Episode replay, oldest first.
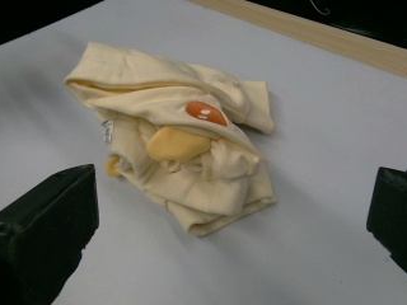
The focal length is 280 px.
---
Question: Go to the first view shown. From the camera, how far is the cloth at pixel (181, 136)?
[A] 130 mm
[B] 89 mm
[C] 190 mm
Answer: [C]

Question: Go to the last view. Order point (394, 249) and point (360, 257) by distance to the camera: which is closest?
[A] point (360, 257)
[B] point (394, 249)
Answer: [B]

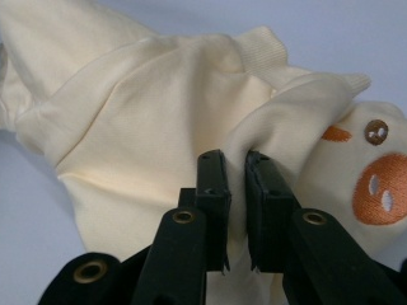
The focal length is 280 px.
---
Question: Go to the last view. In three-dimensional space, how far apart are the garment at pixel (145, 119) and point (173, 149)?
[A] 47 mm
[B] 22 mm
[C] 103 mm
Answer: [B]

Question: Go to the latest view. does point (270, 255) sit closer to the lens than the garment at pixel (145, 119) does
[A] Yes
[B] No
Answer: [A]

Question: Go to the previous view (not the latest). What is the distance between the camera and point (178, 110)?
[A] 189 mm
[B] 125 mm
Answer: [A]

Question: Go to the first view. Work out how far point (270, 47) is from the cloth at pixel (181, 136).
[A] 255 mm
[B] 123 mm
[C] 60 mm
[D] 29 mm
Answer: [A]

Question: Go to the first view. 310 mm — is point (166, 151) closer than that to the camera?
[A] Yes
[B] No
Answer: [A]

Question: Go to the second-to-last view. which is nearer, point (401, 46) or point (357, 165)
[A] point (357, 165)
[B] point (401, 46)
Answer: [A]

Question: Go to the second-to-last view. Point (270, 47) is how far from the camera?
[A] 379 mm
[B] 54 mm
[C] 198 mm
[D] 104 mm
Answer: [A]

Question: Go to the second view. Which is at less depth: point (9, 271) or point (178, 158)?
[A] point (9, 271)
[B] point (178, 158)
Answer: [B]

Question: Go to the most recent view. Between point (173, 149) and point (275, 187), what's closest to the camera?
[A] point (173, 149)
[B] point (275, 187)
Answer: [B]

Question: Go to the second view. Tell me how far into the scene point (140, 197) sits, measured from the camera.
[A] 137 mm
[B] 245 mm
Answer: [A]

